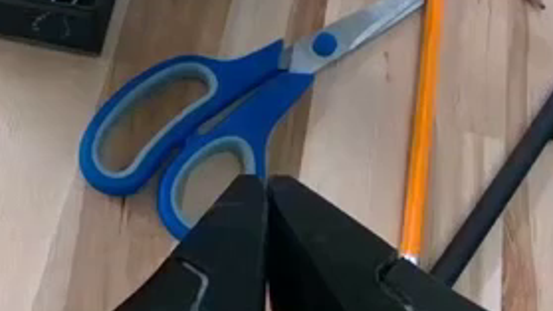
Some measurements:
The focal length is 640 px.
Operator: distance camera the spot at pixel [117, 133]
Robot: Estimated at 25.5 centimeters.
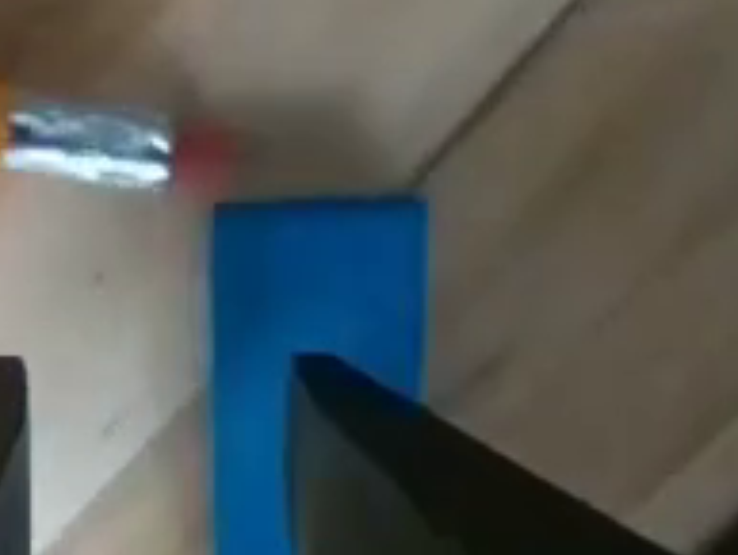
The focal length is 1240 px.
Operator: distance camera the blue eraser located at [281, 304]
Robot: Estimated at 11.5 centimeters.
